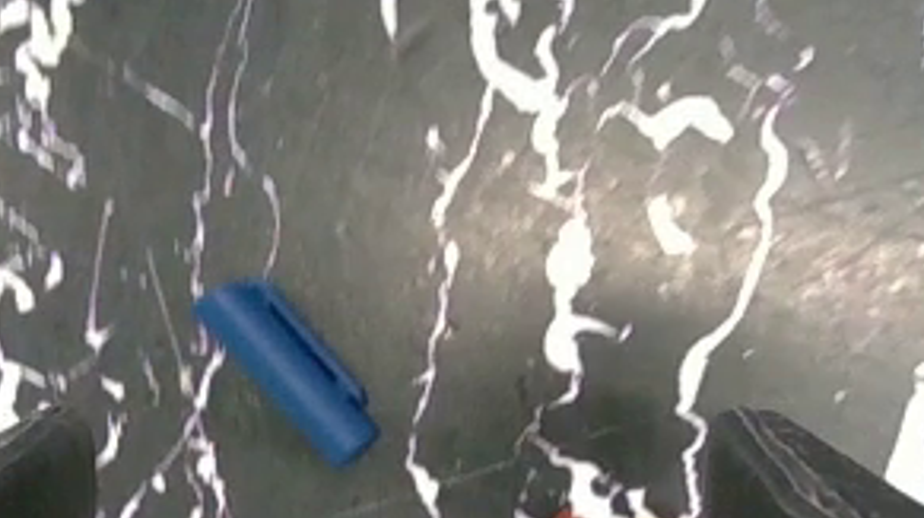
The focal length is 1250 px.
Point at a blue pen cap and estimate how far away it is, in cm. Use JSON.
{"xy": [249, 316], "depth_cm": 23.8}
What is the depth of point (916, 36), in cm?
23.5
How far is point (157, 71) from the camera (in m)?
0.250
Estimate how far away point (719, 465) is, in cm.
14.3
